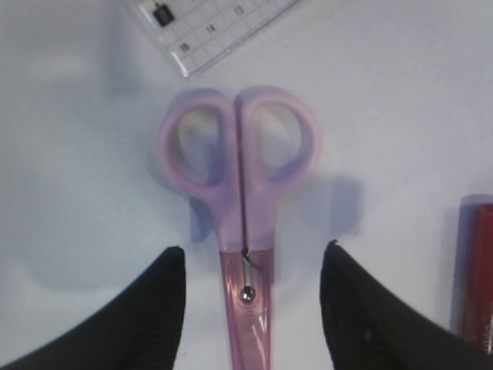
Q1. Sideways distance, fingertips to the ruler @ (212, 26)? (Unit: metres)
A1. 0.013 metres left

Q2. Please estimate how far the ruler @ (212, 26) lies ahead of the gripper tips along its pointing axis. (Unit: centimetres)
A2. 2.2 centimetres

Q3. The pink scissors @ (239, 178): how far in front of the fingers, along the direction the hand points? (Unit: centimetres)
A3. 1.7 centimetres

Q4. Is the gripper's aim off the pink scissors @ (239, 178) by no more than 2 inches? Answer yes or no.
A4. yes

